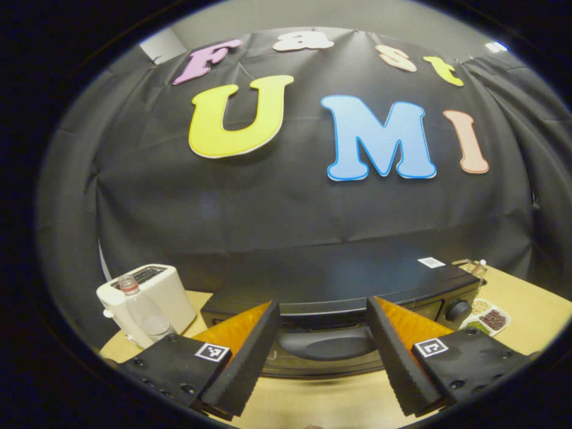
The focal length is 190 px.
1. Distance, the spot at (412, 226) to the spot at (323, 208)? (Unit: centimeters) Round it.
~26 cm
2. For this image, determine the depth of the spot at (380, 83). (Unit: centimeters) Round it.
~46 cm
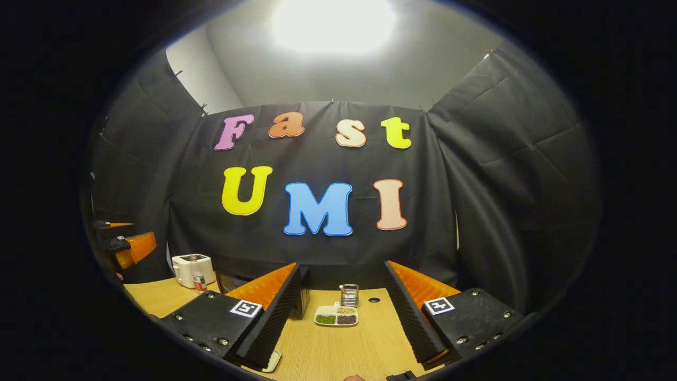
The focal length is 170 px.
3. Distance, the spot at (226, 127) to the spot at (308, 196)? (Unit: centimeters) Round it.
~91 cm
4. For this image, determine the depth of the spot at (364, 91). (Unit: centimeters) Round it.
~213 cm
